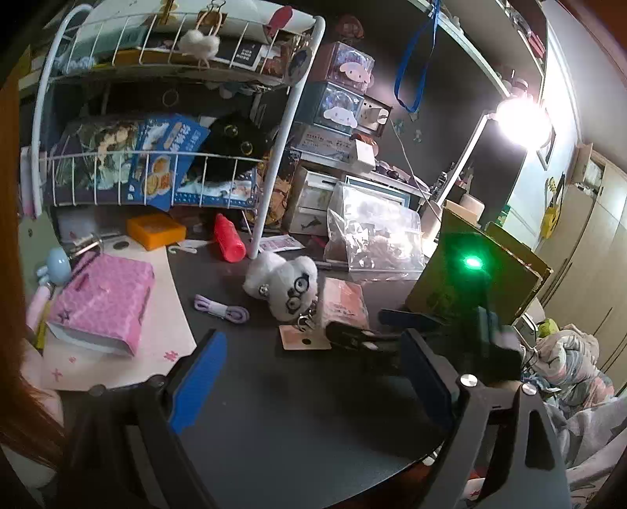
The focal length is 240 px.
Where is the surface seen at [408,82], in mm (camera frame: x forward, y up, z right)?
(485, 509, 268)

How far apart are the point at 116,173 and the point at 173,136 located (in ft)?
0.297

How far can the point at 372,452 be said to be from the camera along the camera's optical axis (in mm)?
156

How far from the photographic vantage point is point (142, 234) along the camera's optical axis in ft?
0.864

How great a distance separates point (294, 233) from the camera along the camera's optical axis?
457mm

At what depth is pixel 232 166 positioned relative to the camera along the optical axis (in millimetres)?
269

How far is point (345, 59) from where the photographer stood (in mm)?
300

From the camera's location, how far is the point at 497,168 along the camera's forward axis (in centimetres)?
59.6

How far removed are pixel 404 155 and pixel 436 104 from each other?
0.715 ft

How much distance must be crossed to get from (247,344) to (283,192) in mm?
274

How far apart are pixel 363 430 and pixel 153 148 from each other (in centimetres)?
38.0

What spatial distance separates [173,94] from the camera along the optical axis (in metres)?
0.256

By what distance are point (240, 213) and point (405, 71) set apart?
587 mm

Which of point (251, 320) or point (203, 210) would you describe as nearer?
point (251, 320)

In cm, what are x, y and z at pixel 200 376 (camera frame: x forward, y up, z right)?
(8.2, -4.5, -4.5)

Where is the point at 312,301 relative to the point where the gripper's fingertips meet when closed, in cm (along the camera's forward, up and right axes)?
(13.6, -0.6, 0.0)

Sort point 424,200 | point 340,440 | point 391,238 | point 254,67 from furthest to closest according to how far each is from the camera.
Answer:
point 424,200 → point 391,238 → point 254,67 → point 340,440

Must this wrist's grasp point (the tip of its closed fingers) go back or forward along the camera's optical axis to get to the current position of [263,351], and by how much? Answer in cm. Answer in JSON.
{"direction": "forward", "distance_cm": 9.0}

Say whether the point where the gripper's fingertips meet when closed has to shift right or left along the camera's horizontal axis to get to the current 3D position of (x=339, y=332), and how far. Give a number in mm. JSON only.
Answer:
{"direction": "right", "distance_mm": 23}

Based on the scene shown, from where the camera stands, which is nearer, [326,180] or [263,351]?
[263,351]

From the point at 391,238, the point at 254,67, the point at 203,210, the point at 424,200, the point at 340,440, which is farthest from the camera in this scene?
the point at 424,200

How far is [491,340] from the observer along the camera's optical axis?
0.121 m

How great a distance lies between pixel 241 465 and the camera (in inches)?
4.84

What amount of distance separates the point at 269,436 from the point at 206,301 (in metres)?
0.150

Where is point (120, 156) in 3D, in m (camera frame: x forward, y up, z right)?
(0.209, 0.139, -0.245)

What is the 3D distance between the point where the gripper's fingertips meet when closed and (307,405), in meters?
0.104

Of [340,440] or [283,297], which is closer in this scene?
[340,440]
